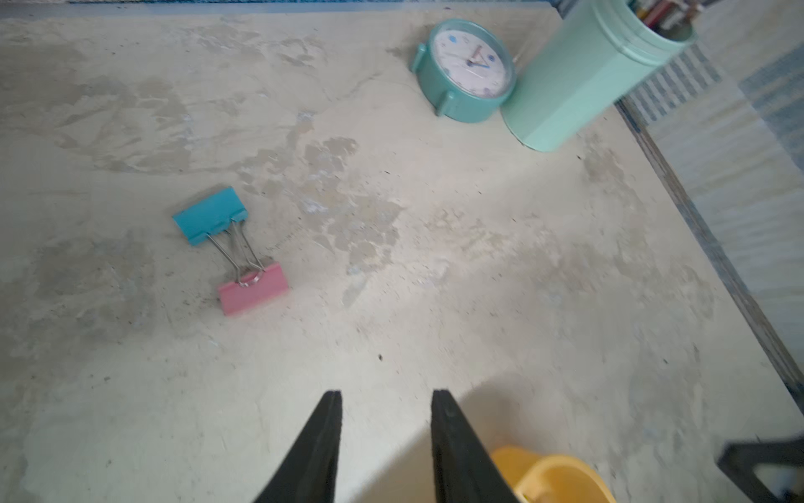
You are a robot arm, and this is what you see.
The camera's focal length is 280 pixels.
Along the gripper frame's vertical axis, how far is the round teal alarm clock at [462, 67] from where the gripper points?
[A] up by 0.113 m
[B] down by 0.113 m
A
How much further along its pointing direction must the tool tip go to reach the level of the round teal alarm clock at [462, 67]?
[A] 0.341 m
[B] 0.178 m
A
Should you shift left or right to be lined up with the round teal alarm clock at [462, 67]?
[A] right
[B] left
A
